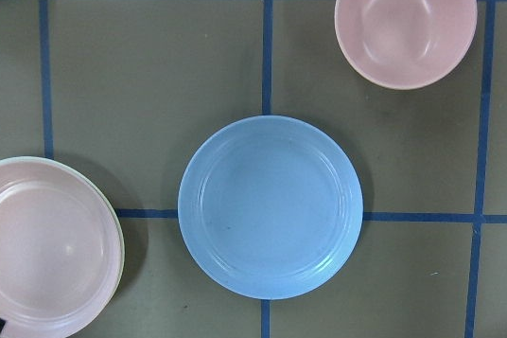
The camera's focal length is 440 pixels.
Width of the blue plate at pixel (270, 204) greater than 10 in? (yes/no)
No.
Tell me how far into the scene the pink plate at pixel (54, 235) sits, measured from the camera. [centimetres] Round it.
50 cm.
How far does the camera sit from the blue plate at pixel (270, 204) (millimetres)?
496 mm.
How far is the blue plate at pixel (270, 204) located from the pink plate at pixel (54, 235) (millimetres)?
251 mm.
